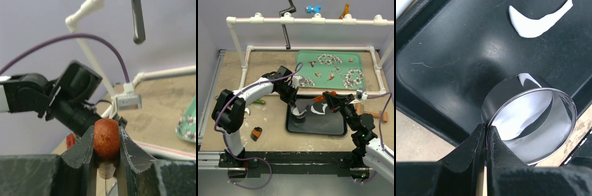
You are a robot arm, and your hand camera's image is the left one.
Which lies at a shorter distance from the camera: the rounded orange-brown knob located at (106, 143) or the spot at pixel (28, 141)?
Going with the rounded orange-brown knob located at (106, 143).
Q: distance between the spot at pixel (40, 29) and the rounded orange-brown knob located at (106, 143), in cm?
I get 84.1 cm.
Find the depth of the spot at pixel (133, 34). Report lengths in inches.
The depth is 28.7 in.
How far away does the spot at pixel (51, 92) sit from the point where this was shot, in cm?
Roughly 31.9 cm from the viewpoint.
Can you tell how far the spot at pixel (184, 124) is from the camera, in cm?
45.0 cm from the camera.
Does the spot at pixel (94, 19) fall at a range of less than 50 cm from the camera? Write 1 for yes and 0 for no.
0
